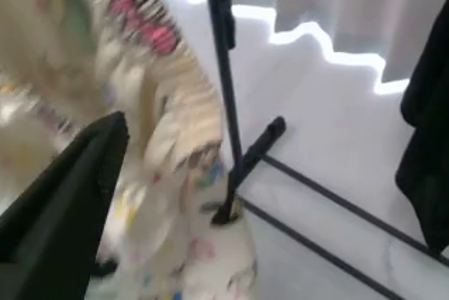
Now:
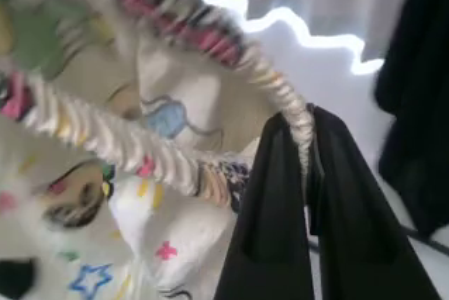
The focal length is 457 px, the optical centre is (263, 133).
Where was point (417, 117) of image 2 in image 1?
[436, 129]
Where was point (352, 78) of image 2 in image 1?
[373, 96]
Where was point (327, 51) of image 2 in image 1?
[350, 68]
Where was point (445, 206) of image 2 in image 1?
out of view
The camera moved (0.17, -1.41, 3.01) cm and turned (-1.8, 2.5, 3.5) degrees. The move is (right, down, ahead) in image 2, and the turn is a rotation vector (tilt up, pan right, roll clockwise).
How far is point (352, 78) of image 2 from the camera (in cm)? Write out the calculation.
Match in image 1: (373, 96)
Lens distortion: small
Without the rotation = (373, 96) rotated by (1.8, -2.5, -3.5) degrees = (350, 76)
Disparity in x = 350 - 352 = -2 px, too small to triangulate
Depth by eye ≈ 132.8 cm
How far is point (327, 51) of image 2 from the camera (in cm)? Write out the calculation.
Match in image 1: (350, 68)
Lens distortion: small
Without the rotation = (350, 68) rotated by (1.8, -2.5, -3.5) degrees = (325, 49)
Disparity in x = 325 - 327 = -2 px, too small to triangulate
Depth by eye ≈ 137.1 cm
